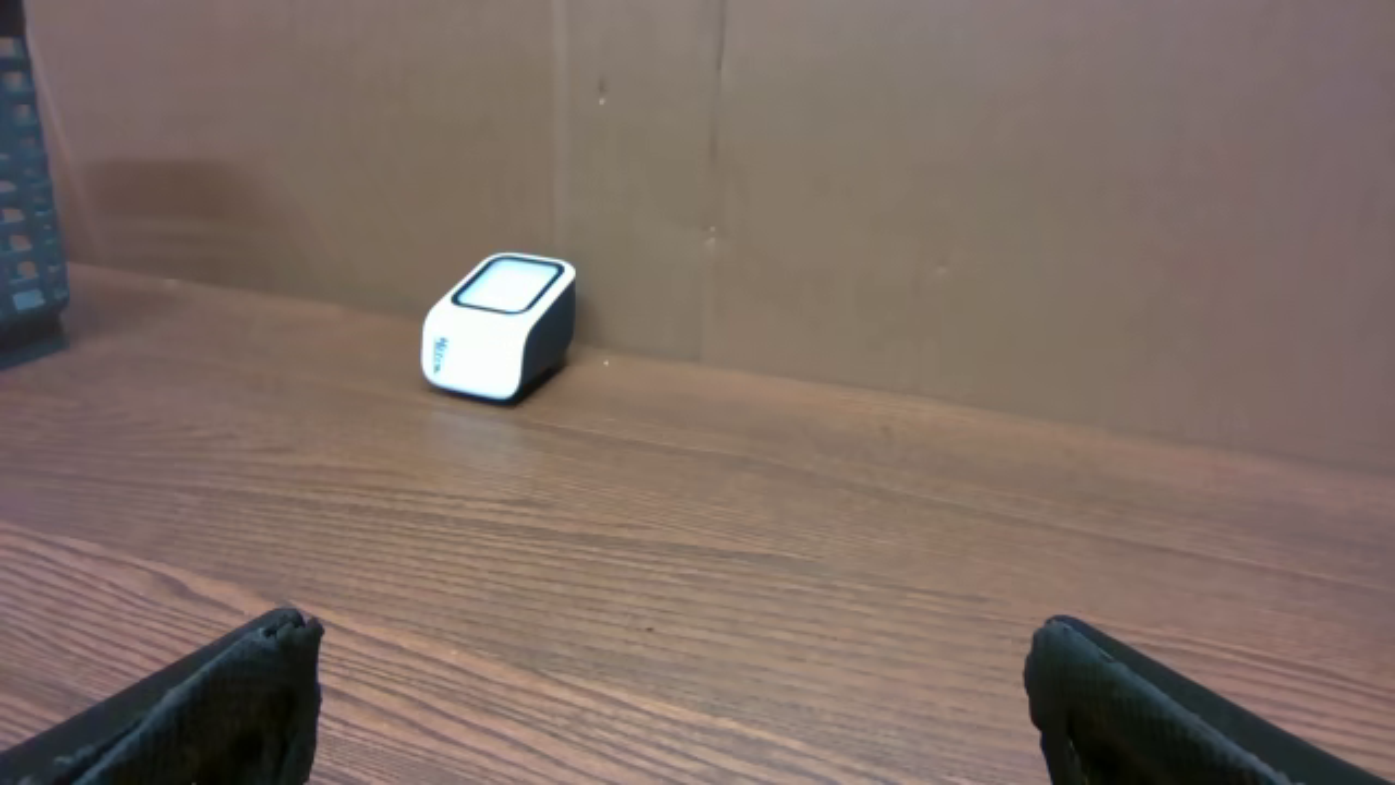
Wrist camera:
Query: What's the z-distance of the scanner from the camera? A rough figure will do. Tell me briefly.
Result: It's about 21 inches away.
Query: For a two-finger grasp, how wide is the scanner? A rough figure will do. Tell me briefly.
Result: Best guess: 5 inches.
